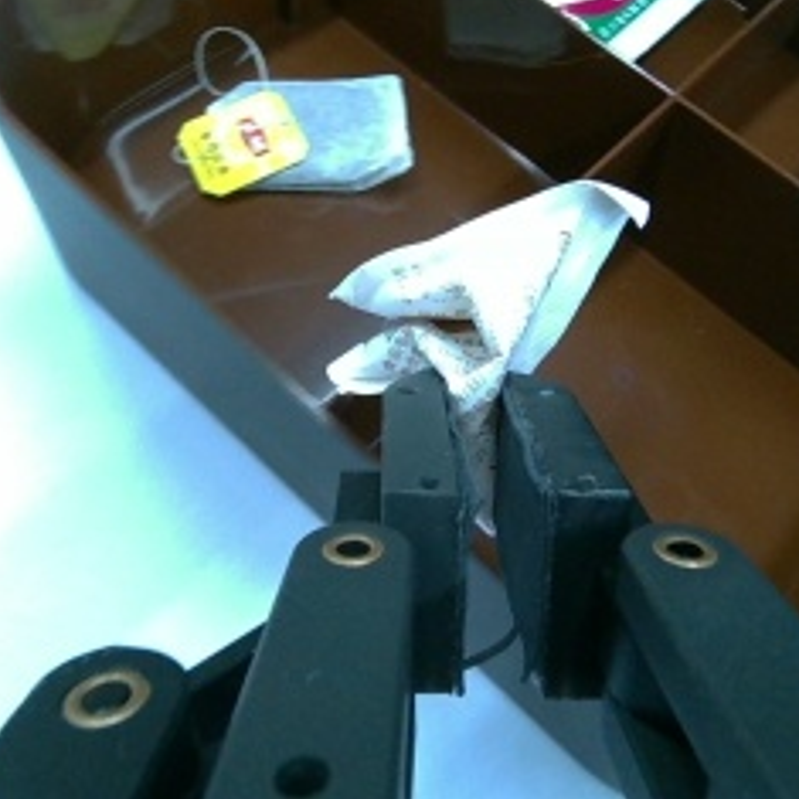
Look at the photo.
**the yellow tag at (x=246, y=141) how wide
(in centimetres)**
3.2

